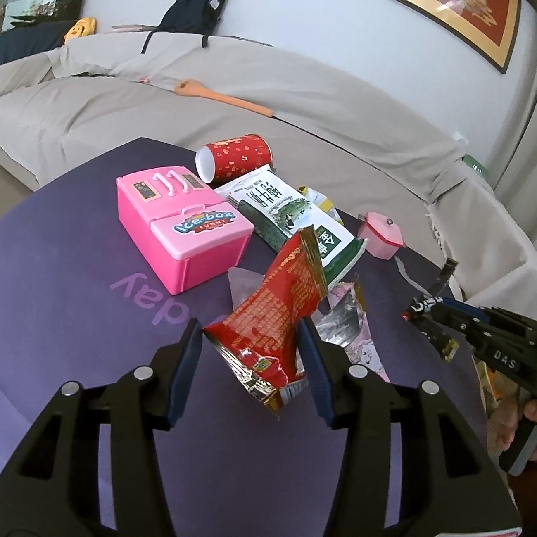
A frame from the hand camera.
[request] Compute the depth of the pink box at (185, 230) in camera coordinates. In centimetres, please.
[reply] ~16.9 cm.
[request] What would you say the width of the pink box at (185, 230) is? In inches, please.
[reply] ~3.1 in.
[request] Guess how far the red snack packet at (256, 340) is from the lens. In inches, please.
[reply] ~4.3 in.
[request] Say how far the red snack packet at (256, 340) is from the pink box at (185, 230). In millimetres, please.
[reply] ~95 mm.
